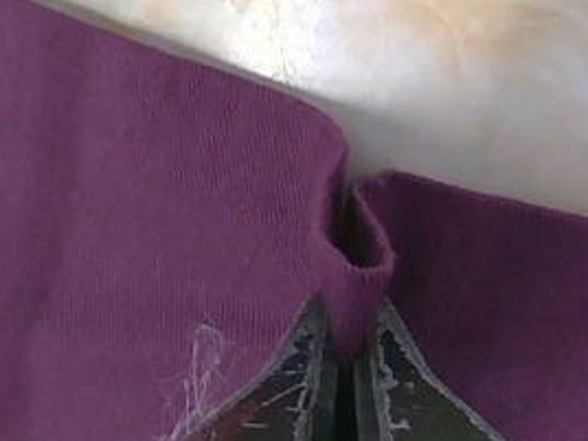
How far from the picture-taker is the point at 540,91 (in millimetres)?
132

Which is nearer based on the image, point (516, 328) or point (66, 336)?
point (516, 328)

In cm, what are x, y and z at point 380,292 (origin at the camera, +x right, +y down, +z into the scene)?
(1.2, 1.0, 12.9)

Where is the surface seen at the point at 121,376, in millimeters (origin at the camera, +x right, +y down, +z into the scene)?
(-29, 26, 165)

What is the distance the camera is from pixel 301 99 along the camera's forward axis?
141 millimetres

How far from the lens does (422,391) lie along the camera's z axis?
101 mm

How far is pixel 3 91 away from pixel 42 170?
14mm

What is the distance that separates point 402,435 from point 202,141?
0.229 feet

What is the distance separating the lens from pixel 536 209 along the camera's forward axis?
0.446ft

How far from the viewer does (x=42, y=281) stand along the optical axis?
0.163 m

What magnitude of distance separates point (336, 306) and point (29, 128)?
59 millimetres

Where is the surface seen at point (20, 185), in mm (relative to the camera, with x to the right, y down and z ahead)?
(-44, -6, 158)

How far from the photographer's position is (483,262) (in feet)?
0.460

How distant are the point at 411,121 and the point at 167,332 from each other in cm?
5.4

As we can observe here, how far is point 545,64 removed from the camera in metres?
0.130

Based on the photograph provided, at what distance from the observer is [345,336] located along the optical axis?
0.122m

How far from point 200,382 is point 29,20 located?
2.51 inches

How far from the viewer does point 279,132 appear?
5.59 inches

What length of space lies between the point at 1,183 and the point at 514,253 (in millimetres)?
83
